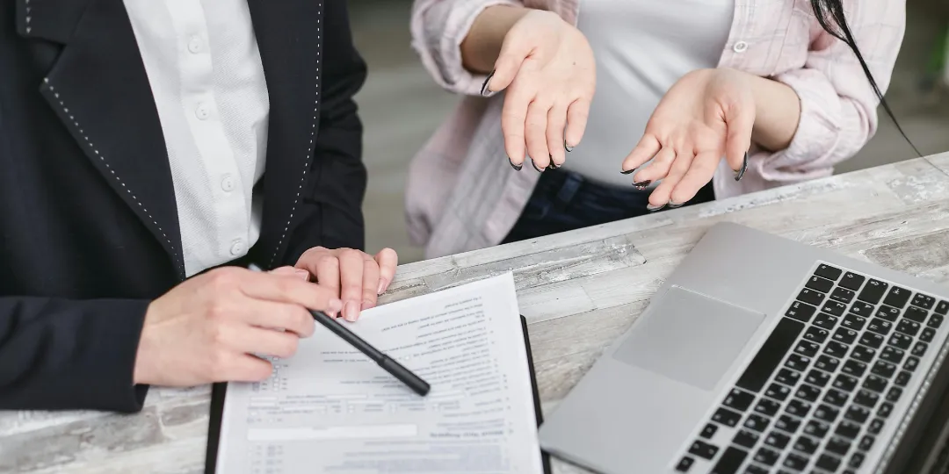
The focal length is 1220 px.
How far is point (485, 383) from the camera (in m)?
0.827
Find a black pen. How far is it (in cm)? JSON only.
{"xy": [368, 351], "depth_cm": 83.1}
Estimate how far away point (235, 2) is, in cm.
98.5
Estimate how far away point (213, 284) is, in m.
0.836
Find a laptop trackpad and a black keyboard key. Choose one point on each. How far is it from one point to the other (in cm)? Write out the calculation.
Laptop trackpad: pixel (689, 338), depth ≈ 85.9 cm
Black keyboard key: pixel (771, 355), depth ≈ 83.4 cm
Difference across the image ≈ 5.3 cm
Depth difference = 85.9 - 83.4 = 2.5 cm
Straight-line distance = sqrt(difference across the image^2 + depth difference^2) = sqrt(5.3^2 + 2.5^2) = 5.9 cm
